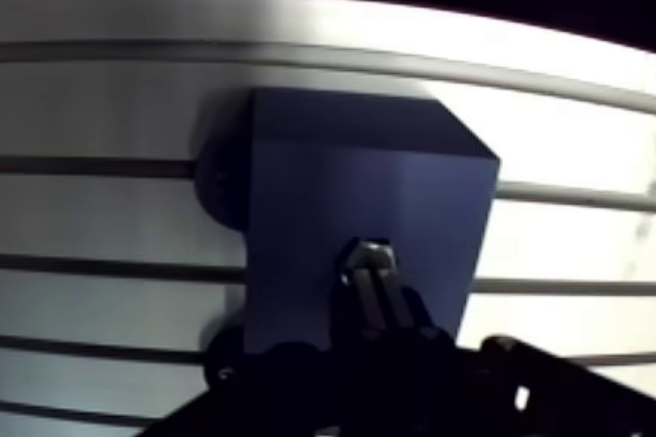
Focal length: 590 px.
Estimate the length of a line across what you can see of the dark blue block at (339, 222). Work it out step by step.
True size ≈ 7.3 cm
Endpoints: (250, 220), (485, 226)
Size in pixels = √((485 − 250)² + (226 − 220)²) = 235 px
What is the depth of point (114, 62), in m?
0.217
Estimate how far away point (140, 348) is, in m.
0.290
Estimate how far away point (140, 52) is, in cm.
22.0
